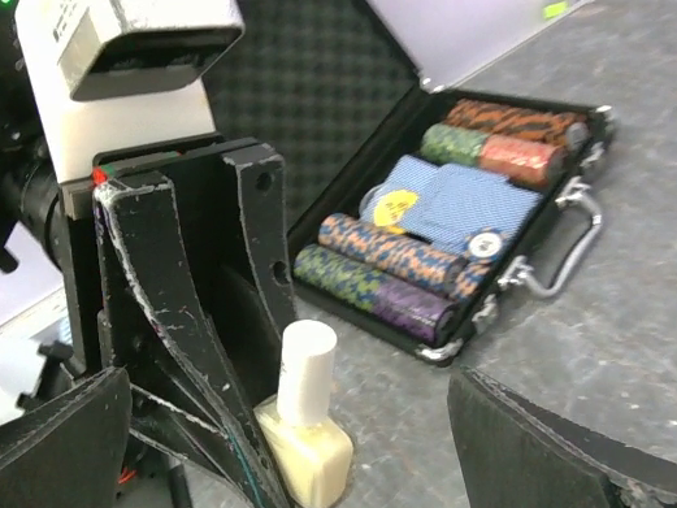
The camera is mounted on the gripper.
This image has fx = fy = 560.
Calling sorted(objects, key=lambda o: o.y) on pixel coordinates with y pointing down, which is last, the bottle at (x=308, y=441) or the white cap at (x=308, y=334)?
the bottle
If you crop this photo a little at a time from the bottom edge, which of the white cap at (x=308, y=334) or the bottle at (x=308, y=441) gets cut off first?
the bottle
